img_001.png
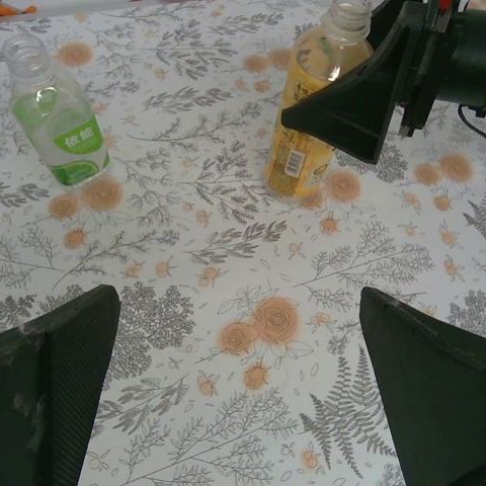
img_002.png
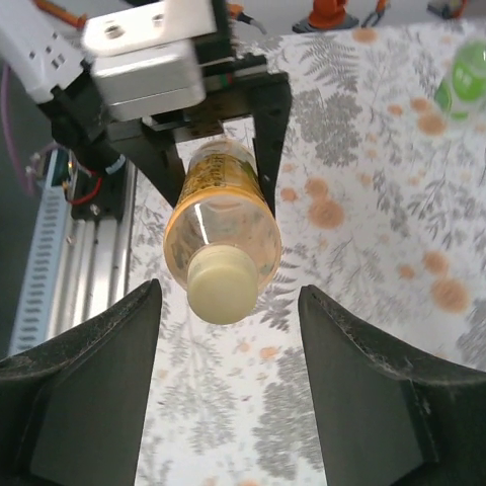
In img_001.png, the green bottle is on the left.
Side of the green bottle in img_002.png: right.
